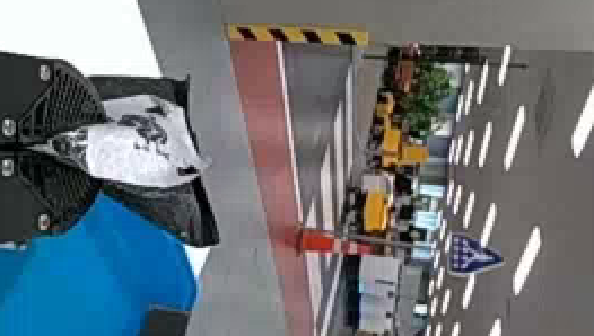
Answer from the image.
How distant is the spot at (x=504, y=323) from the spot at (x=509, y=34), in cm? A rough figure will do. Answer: Roughly 485 cm in a straight line.
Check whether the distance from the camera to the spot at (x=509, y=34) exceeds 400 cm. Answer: no
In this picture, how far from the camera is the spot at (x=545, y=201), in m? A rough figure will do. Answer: I'd estimate 5.59 m.
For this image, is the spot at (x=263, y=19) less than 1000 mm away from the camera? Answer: no
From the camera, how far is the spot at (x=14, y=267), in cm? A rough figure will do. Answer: Roughly 37 cm.
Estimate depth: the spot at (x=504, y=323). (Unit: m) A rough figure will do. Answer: Depth: 6.23 m.
